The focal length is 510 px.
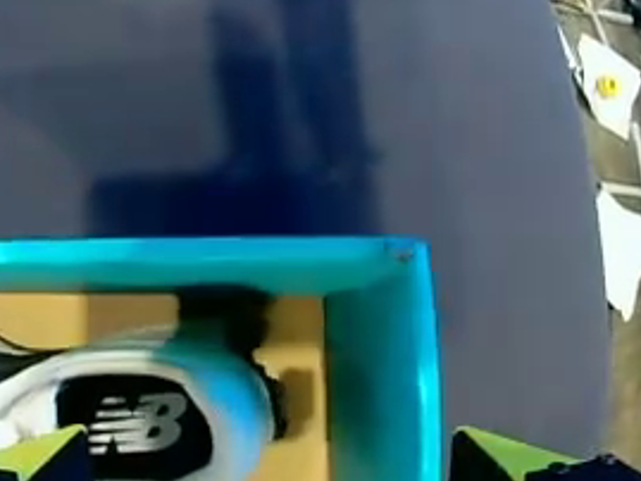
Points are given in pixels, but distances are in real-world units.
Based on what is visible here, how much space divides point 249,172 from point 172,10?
0.134 metres

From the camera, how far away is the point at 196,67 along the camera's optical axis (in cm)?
31.7

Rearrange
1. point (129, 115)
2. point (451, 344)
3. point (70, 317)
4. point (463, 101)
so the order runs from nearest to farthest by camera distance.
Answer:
1. point (70, 317)
2. point (129, 115)
3. point (451, 344)
4. point (463, 101)

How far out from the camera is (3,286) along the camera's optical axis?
225 mm

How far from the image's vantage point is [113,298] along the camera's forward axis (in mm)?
278

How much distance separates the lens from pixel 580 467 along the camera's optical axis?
77 millimetres

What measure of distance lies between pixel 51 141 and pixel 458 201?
27.7 centimetres

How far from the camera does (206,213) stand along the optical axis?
0.997ft

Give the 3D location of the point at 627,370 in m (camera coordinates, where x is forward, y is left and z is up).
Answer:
(1.268, -0.926, -0.379)

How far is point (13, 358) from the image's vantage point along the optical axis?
210 mm

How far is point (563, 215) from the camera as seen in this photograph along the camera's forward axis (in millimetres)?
363

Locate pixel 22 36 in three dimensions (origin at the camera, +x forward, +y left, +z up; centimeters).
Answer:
(29.3, 20.9, 14.8)

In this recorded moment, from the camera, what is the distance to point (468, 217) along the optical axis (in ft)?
1.123

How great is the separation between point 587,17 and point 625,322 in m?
1.004

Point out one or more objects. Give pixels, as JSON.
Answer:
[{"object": "white lace-up trainer", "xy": [67, 413]}]

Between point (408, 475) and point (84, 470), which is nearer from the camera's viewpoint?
point (84, 470)

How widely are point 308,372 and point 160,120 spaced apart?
0.605 feet

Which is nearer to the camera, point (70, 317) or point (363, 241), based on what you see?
point (363, 241)
